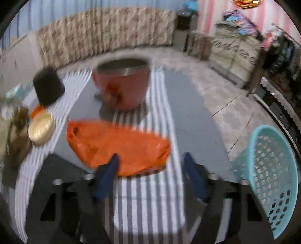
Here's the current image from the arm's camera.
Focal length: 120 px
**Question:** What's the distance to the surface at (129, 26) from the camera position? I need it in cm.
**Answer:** 163.9cm

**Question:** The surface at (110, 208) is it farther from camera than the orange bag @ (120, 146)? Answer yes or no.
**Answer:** no

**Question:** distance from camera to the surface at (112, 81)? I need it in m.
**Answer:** 0.121m

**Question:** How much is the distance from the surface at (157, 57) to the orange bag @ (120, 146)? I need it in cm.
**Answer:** 192.2cm

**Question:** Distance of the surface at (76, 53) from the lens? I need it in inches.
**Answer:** 58.1in

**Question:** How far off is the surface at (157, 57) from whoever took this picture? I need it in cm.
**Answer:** 169.6cm

